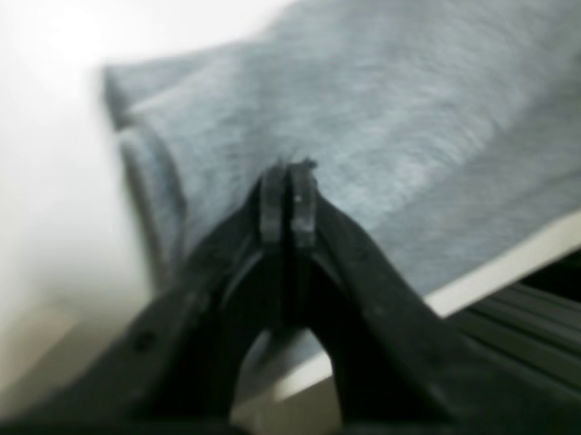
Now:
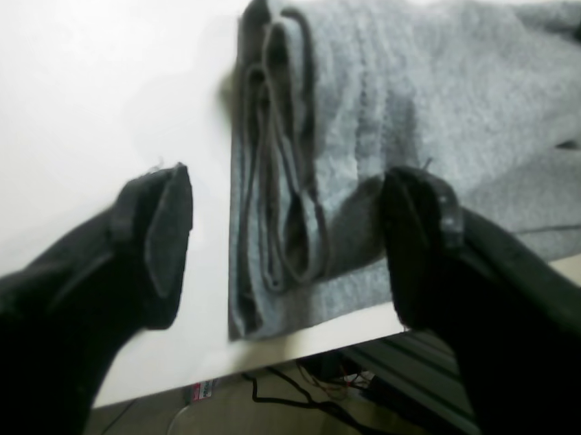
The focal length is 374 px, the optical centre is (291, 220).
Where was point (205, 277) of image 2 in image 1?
hidden
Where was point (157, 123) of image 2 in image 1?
[23, 234]
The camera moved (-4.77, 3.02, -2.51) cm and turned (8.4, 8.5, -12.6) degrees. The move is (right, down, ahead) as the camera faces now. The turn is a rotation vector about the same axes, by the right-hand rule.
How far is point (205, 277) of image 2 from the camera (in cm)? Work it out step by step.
Match in image 1: hidden, so can't triangulate
Depth ≈ 13.2 cm
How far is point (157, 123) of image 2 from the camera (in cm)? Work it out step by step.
Match in image 1: (23, 234)
Lens distortion: small
Corrected for the turn = (23, 234) rotated by (-8.4, -8.5, 12.6) degrees = (-75, 221)
Shift in x = -75 − 157 = -232 px
Pixels from centre = -75 − 291 = -366 px
Depth = (focal length × move right − pixels from centre × move ahead) ÷ shift = (374 × (-4.77) − (-366) × (-2.51)) ÷ (-232) = (-1783.98 − 918.66) ÷ (-232) = -2702.64 ÷ (-232) = 11.6 cm
